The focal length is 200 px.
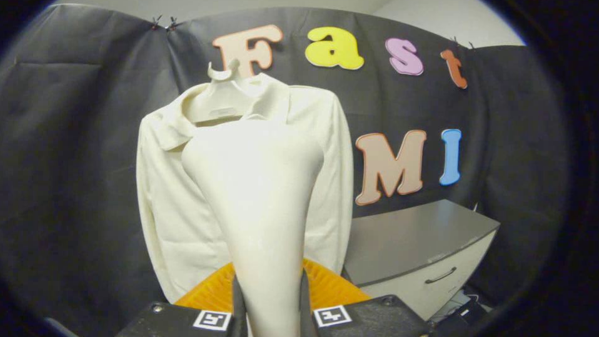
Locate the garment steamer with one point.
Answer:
(259,202)

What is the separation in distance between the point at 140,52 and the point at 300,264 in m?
0.901

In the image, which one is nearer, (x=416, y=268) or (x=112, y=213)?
(x=416, y=268)

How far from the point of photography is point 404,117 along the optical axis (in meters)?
0.743

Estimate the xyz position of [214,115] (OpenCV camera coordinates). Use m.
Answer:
(-0.143, -0.106, 0.318)

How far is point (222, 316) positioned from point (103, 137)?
646mm

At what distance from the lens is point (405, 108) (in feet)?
2.417

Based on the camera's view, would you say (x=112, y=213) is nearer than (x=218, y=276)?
No

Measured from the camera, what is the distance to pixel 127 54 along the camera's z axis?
0.417 m

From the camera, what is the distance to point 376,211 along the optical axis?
81.1 centimetres

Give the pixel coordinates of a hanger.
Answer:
(224, 81)

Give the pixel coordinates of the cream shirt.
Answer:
(169, 216)

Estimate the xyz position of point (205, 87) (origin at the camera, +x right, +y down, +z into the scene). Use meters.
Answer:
(-0.177, -0.184, 0.338)

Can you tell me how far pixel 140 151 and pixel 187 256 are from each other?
0.261m

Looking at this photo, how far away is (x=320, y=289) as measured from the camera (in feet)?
0.300

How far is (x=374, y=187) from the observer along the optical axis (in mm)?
786

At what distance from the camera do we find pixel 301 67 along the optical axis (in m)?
0.678

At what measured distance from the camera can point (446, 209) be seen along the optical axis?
59.3 centimetres

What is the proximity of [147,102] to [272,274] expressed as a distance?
729 millimetres

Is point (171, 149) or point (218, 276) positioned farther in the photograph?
point (171, 149)
